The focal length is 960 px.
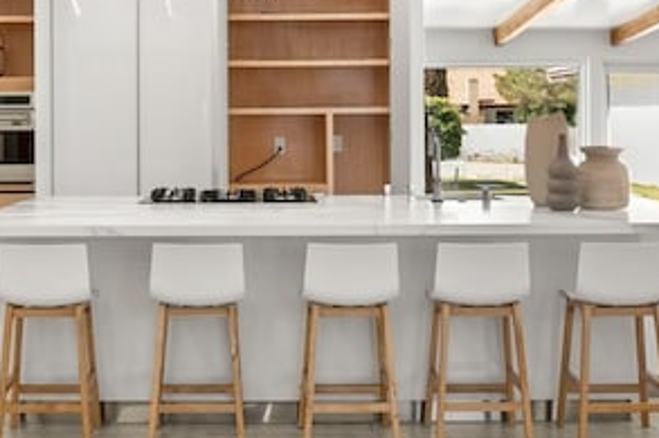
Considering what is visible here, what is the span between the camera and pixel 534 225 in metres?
3.97

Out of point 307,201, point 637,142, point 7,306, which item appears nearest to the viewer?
point 7,306

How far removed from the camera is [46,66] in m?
6.10

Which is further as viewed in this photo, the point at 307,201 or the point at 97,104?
the point at 97,104

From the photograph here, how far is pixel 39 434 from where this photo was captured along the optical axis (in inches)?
159

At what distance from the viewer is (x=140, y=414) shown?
4.34 m

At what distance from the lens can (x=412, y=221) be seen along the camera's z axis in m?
3.89

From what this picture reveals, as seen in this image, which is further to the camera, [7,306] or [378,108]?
[378,108]

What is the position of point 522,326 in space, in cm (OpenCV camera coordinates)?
(81, 45, 422)

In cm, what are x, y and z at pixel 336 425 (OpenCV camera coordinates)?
(2, 88, 422)

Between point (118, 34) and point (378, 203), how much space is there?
8.09 ft

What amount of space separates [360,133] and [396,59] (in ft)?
2.32

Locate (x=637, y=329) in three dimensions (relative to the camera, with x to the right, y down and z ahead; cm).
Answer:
(127, 45, 421)

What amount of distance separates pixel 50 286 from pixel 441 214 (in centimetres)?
165

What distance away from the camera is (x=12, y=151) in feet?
20.6

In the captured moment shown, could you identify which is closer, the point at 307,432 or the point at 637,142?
the point at 307,432

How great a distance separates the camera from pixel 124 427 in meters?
4.14

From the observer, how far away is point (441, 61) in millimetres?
11080

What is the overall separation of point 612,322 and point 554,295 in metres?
0.27

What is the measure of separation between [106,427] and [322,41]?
3681 mm

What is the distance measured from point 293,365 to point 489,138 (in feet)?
25.0

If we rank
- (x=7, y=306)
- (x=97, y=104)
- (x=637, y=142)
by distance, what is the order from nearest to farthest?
1. (x=7, y=306)
2. (x=97, y=104)
3. (x=637, y=142)

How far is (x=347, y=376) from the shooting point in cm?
425
